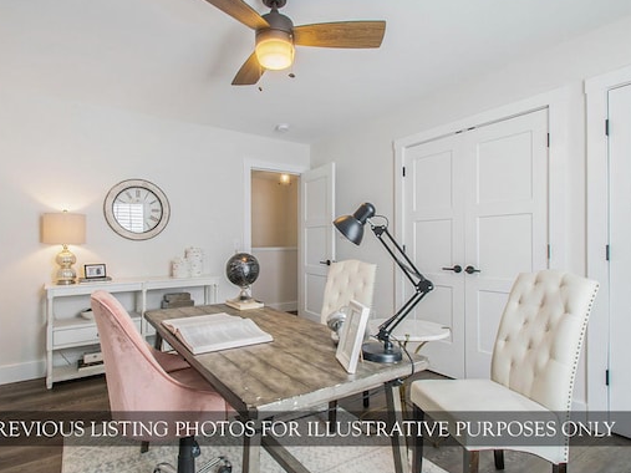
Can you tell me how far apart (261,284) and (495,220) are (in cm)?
365

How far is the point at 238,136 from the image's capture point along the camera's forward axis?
4.09m

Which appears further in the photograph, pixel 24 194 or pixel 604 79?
pixel 24 194

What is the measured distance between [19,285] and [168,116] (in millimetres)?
2005

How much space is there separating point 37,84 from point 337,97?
96.2 inches

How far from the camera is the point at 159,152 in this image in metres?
3.60

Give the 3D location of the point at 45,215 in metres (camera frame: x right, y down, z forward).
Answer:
(-2.21, -0.17, 2.84)

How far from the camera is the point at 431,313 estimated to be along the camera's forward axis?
10.4 ft

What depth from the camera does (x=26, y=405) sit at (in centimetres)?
246

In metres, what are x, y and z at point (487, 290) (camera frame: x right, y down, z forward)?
(1.29, 0.41, 2.79)

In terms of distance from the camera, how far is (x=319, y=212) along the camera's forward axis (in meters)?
4.15

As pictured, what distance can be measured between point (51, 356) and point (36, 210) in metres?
1.22

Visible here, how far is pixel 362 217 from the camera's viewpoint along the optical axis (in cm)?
148

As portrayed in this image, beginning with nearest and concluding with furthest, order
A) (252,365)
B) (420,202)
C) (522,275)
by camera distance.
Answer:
(252,365), (522,275), (420,202)

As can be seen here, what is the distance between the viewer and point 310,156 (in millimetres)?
4646

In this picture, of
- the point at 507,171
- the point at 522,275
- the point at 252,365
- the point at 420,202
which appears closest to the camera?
the point at 252,365

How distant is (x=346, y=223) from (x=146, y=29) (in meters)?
1.72

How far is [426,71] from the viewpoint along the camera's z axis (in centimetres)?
269

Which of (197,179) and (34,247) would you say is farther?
(197,179)

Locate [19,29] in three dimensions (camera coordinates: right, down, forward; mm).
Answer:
(-1739, -1216, 2014)

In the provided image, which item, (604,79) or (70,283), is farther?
(70,283)

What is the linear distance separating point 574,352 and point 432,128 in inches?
84.5

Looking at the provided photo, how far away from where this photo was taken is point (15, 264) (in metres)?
2.89
